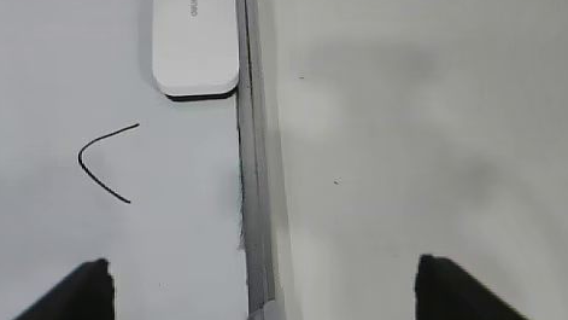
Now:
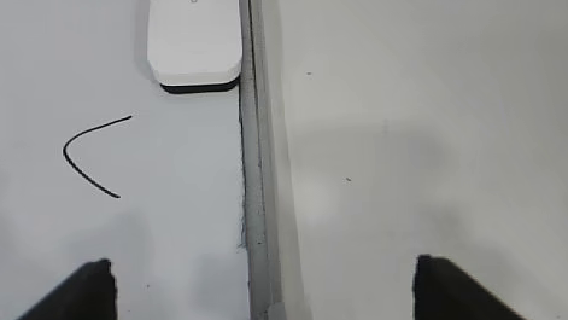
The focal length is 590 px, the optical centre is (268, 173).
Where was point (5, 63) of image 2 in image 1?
[19, 71]
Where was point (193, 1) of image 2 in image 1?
[193, 15]
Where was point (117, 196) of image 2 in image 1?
[128, 201]
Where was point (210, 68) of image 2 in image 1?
[209, 80]
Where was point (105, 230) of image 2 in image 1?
[119, 233]
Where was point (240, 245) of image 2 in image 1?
[239, 248]
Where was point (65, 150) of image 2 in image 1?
[80, 157]
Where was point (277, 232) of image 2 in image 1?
[272, 233]
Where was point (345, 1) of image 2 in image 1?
[336, 4]
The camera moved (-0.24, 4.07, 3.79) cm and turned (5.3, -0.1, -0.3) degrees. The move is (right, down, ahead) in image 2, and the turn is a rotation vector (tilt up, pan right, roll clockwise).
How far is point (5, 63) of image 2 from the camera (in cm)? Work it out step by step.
Same point in image 1: (19, 71)
Lens distortion: small
With the camera's turn undone = (19, 71) rotated by (-5.3, 0.1, 0.3) degrees = (23, 125)
Disparity in y = 125 - 63 = 62 px
Pixels from centre = 125 - 173 = -48 px
Depth = (focal length × move down - pixels from centre × move ahead) / disparity = (590 × 4.07 - (-48) × 3.79) / 62 = (2401.3 - (-181.92)) / 62 = 2583.22 / 62 = 41.7 cm
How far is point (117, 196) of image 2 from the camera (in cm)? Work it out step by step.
Same point in image 1: (128, 201)
Lens distortion: small
With the camera's turn undone = (128, 201) rotated by (-5.3, 0.1, 0.3) degrees = (128, 255)
Disparity in y = 255 - 196 = 59 px
Pixels from centre = 255 - 173 = 82 px
Depth = (focal length × move down - pixels from centre × move ahead) / disparity = (590 × 4.07 - 82 × 3.79) / 59 = (2401.3 - 310.78) / 59 = 2090.52 / 59 = 35.4 cm
